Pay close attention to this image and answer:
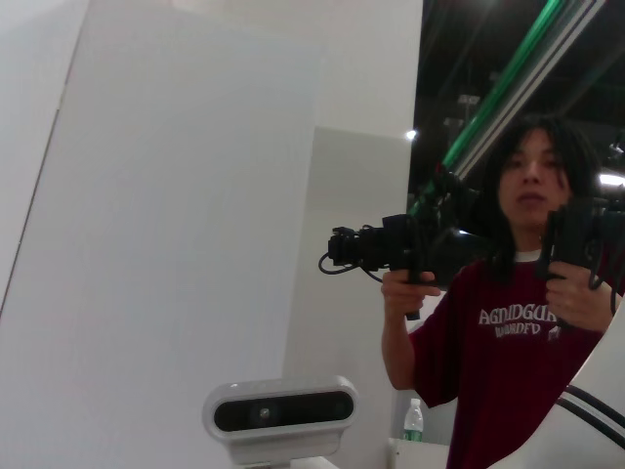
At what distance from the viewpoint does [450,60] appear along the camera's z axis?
487.5cm

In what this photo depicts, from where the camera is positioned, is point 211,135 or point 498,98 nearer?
point 211,135

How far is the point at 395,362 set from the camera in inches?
44.18

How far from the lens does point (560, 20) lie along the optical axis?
11.338 ft

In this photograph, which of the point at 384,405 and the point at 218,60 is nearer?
the point at 218,60

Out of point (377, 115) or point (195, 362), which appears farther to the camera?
point (377, 115)

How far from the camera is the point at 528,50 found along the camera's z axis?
3.833m

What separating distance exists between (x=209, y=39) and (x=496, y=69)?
4323 millimetres

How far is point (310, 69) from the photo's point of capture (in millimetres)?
1030

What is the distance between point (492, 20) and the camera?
4.310m

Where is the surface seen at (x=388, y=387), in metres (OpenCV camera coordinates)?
(0.257, 0.472, 1.872)

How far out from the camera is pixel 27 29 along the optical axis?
77.6 centimetres

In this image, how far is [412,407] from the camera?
6.883 ft

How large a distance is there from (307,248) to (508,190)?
96.1cm

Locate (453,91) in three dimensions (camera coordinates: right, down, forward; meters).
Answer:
(1.294, -1.285, 5.261)

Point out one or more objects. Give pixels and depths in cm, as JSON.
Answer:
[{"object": "dark red shirt", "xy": [517, 333], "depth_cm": 98.6}]

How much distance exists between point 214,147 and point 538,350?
0.606 metres

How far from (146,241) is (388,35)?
1667 millimetres
